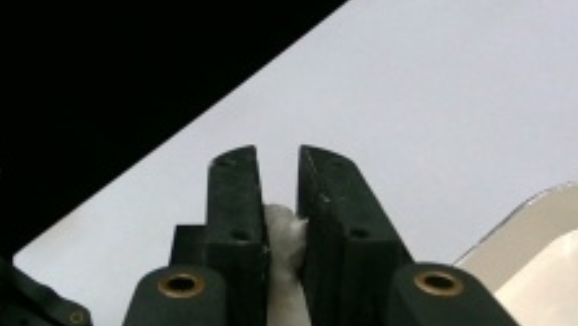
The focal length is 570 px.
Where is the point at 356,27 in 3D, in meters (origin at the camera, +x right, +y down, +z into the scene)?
(0.056, -0.117, 0.490)

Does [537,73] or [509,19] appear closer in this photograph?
[537,73]

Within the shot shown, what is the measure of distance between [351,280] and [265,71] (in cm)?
44.6

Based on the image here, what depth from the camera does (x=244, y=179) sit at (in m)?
0.10

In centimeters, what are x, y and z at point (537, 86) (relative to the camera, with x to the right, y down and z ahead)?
(12.9, -4.0, 31.0)

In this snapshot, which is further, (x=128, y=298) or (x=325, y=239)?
(x=128, y=298)

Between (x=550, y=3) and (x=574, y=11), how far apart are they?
0.072 ft

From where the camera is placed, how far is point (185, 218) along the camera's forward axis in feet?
1.27

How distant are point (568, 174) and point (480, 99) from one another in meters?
0.08

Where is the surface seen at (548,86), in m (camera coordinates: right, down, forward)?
(0.133, -0.040, 0.305)

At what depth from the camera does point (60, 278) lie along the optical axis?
1.341 feet

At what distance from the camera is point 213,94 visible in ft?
3.78

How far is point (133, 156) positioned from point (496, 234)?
3.223 feet

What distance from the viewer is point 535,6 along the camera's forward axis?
1.218 feet

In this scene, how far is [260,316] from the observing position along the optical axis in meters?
0.08

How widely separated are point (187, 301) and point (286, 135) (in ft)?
1.12

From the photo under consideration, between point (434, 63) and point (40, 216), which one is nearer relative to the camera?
point (434, 63)

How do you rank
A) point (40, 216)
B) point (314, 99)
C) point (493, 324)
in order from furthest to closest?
point (40, 216) > point (314, 99) > point (493, 324)

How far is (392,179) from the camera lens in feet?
1.02

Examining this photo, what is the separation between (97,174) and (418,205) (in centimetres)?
93.0

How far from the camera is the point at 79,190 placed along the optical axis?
3.589ft

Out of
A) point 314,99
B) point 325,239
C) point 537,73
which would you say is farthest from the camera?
point 314,99

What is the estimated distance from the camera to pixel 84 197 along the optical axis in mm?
1106
